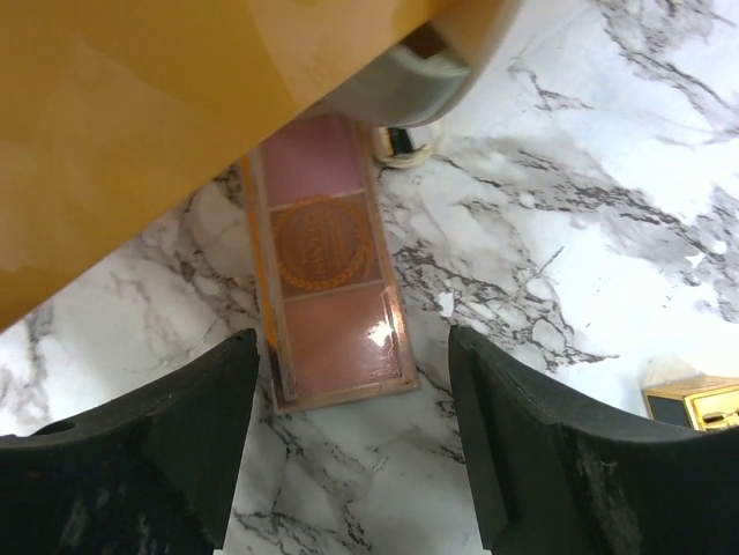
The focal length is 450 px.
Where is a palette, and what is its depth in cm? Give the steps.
Position in the image: (329, 297)
Edges: (256, 270), (386, 246)
Apparent size = √((386 - 256)² + (270 - 246)²) = 132 px
Real size ≈ 4.7 cm
Depth = focal length × real size / apparent size = 450 × 4.7 / 132 = 16.0 cm
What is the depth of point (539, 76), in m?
0.169
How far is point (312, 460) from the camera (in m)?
0.149
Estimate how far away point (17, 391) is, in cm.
16.0
